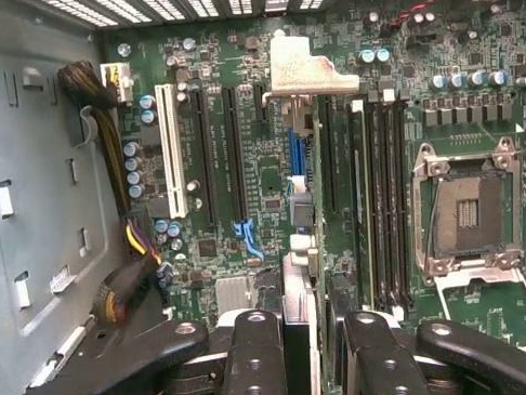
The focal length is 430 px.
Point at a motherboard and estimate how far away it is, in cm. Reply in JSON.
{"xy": [389, 172], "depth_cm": 28.7}
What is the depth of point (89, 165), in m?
0.246
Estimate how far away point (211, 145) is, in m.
0.281
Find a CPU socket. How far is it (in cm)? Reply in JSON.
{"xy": [465, 212], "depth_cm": 29.5}
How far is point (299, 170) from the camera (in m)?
0.280
